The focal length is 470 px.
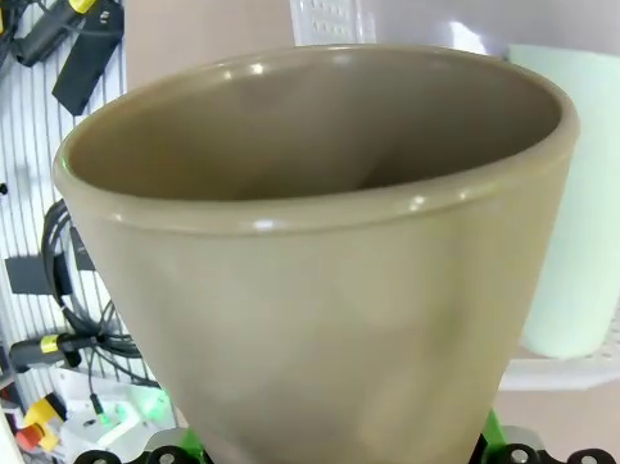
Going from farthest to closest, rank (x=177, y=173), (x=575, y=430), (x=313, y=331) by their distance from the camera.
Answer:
(x=575, y=430), (x=177, y=173), (x=313, y=331)

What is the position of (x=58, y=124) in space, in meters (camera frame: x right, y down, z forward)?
(-0.344, -0.148, 0.562)

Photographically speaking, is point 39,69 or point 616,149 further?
point 39,69

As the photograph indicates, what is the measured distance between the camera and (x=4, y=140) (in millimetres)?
608

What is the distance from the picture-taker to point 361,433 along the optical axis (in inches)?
2.63

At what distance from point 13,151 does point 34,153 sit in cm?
5.5

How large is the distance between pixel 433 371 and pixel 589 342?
20.9 cm

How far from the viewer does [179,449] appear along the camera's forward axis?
99mm

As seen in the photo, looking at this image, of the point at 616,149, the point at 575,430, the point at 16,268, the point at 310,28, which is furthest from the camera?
the point at 16,268

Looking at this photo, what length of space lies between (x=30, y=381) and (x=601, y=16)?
0.929 meters

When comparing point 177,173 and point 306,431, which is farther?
point 177,173

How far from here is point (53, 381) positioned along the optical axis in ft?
2.240

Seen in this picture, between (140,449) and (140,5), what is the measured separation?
1.836 feet

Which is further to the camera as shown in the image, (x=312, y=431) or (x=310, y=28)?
(x=310, y=28)

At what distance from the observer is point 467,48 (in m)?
0.263

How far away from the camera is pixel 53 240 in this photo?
58.3 centimetres

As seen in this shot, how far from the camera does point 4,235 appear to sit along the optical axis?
0.647 metres

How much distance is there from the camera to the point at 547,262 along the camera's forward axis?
203 mm

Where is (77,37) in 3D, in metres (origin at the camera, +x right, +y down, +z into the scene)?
(-0.297, -0.247, 0.507)

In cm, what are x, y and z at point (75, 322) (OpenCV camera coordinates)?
(-34.0, 12.6, 60.6)

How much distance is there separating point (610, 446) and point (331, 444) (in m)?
0.340

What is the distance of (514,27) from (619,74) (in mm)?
117

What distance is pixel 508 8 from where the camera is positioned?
0.814 feet
